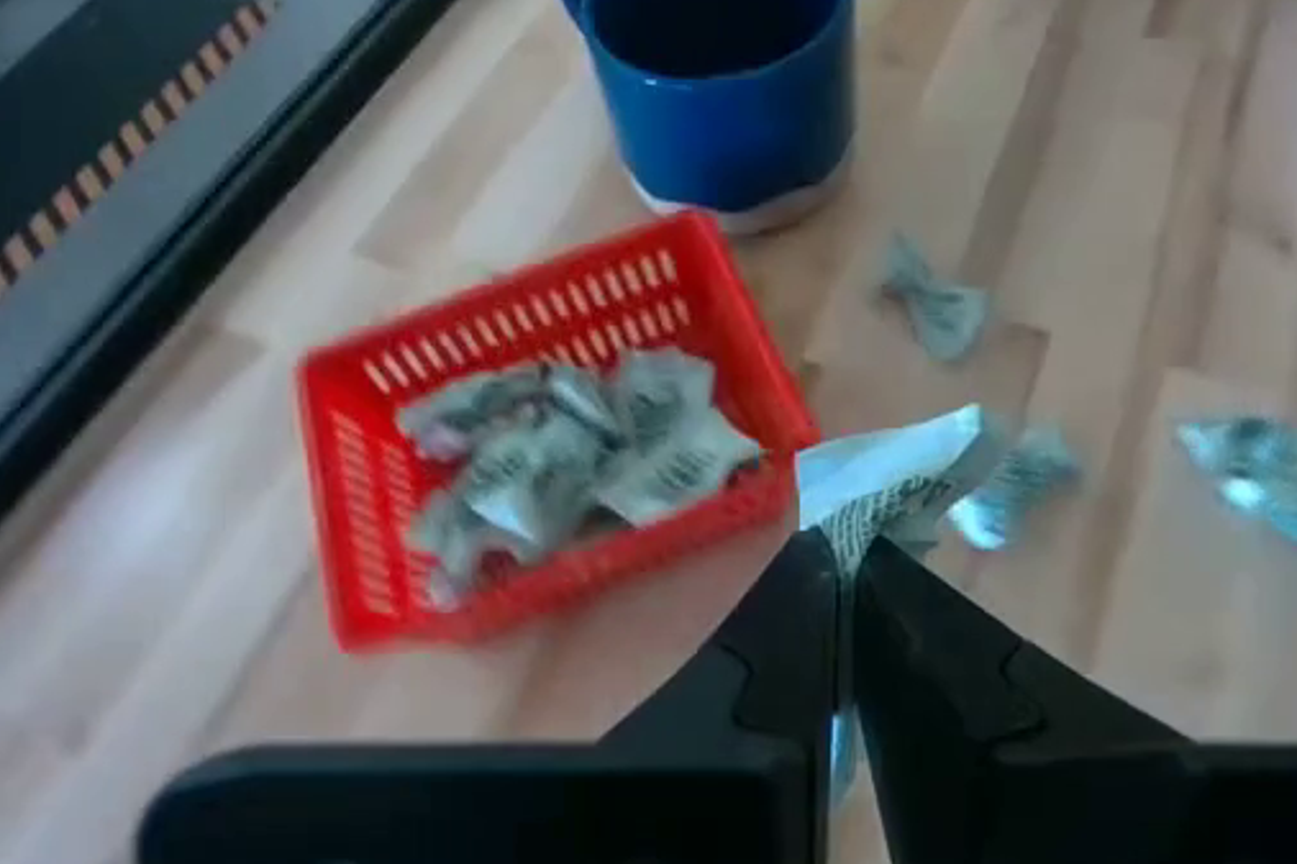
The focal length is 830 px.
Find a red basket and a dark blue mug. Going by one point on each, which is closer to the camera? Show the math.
Red basket: pixel (642, 290), depth ≈ 31.4 cm
Dark blue mug: pixel (721, 32), depth ≈ 36.7 cm
Comparison: 31.4 < 36.7
Closer: red basket
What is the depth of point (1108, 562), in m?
0.28
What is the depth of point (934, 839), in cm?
7.0
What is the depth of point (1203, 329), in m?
0.32
